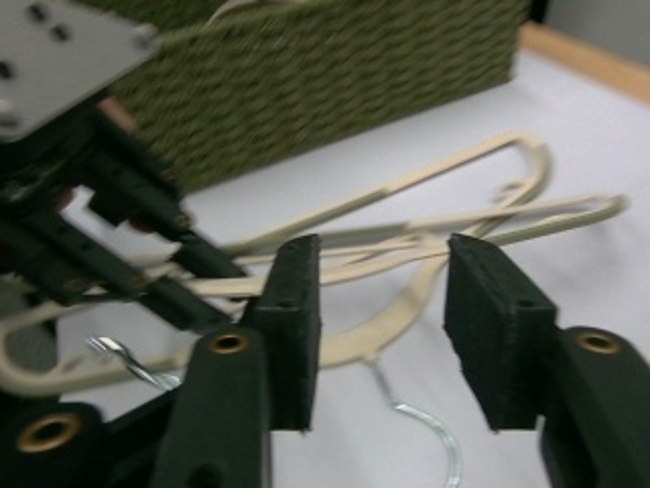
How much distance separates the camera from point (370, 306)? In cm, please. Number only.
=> 26.7
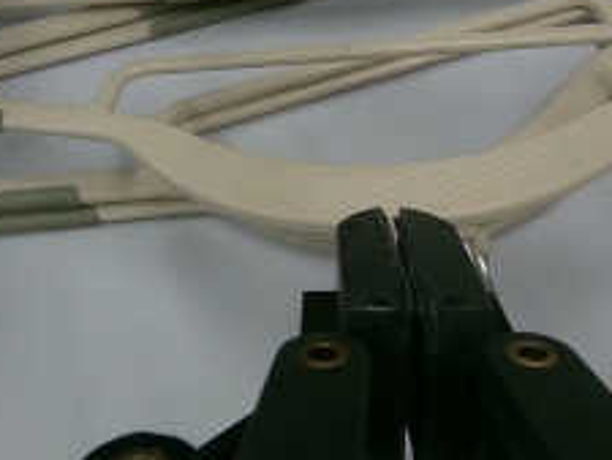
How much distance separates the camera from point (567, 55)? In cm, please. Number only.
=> 18.6
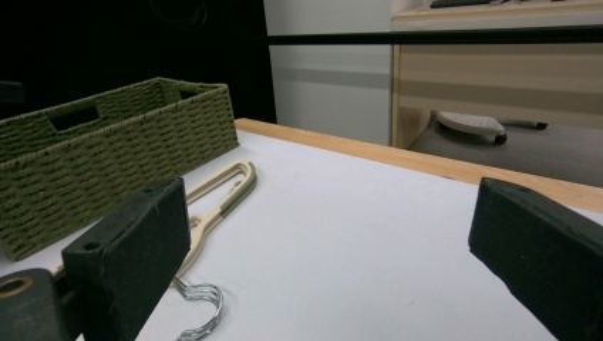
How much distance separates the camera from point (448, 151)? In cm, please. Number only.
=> 171.9
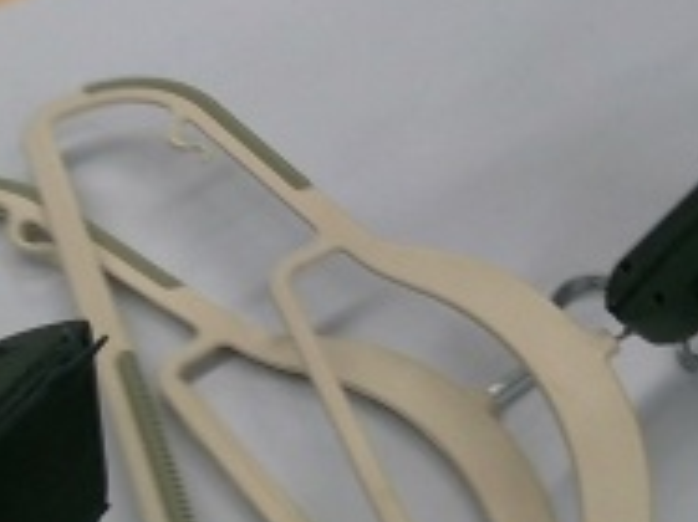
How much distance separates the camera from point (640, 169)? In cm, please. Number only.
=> 33.4
